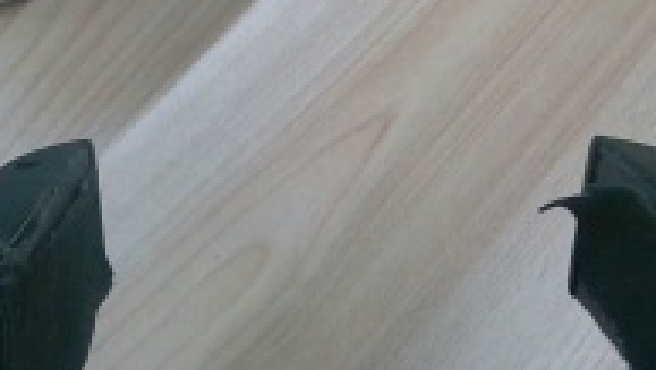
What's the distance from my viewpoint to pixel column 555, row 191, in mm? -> Its depth is about 199mm.
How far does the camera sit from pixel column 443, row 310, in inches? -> 7in or so.
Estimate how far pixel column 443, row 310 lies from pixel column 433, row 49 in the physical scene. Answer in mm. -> Looks like 73mm.
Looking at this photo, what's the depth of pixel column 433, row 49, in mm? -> It's about 208mm away.
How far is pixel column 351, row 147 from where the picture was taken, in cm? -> About 20cm.
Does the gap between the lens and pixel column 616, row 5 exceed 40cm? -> no
